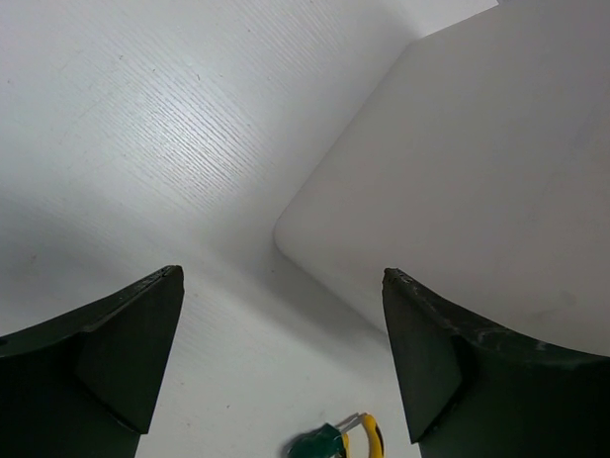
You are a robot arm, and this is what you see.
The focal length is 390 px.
Input: Report the depth value at pixel (3, 202). A rough figure will do.
Output: 273 millimeters
Input: Give me the depth of pixel (51, 426). A rough figure will do.
Output: 70 millimeters
Input: Kindly provide the distance between pixel (51, 426) and pixel (3, 202). A rough figure will do.
Output: 271 millimeters
Input: camera to pixel (506, 221) distance pls
A rough figure will do.
Output: 175 millimeters
Input: Give the depth of pixel (252, 104) relative to the camera. A rough figure will do.
Output: 344 millimeters
Input: Do you think pixel (557, 12) or pixel (175, 363) is closer to the camera?
Output: pixel (557, 12)
Input: What depth does the camera see pixel (599, 155) at? A rough figure will do.
Output: 162 millimeters
